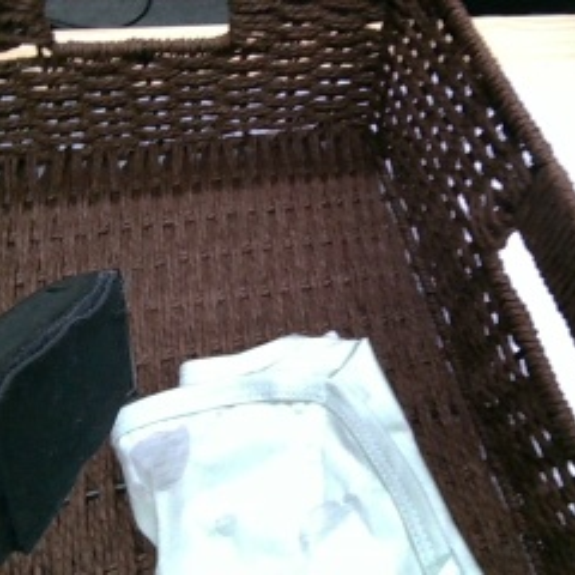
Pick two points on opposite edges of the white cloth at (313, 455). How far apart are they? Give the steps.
Real size ≈ 11.5 cm
Edges: (118, 455), (420, 455)
Apparent size = 420 - 118 = 302 px
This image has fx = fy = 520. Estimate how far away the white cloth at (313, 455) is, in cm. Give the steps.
Depth = focal length * real size / apparent size = 520 * 11.5 / 302 = 19.8 cm
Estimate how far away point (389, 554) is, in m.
0.180
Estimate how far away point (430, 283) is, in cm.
27.3
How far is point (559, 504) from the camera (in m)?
0.187
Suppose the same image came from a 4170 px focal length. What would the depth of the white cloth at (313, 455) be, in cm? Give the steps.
Depth = focal length * real size / apparent size = 4170 * 11.5 / 302 = 158.8 cm
